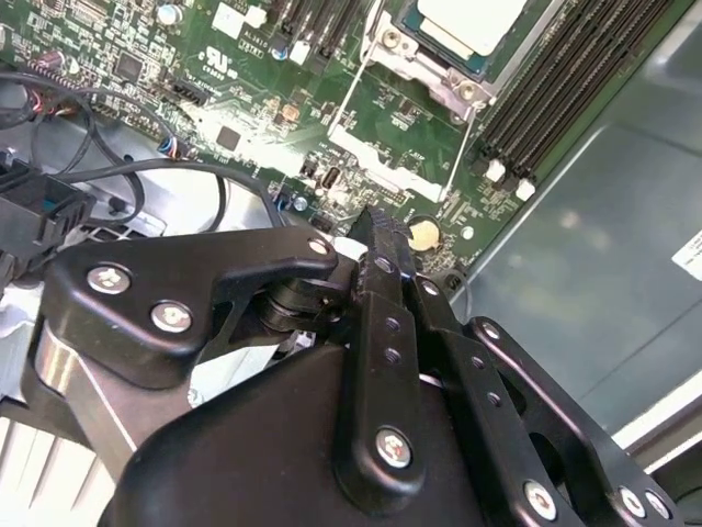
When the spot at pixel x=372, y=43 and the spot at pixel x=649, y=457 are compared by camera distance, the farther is the spot at pixel x=372, y=43.
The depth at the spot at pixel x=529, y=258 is 229 millimetres.
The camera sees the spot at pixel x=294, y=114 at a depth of 228 millimetres.
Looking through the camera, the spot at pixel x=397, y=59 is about 210 millimetres away.
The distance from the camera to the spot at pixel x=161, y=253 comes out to 81 millimetres.
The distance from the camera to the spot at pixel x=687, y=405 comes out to 124 millimetres.
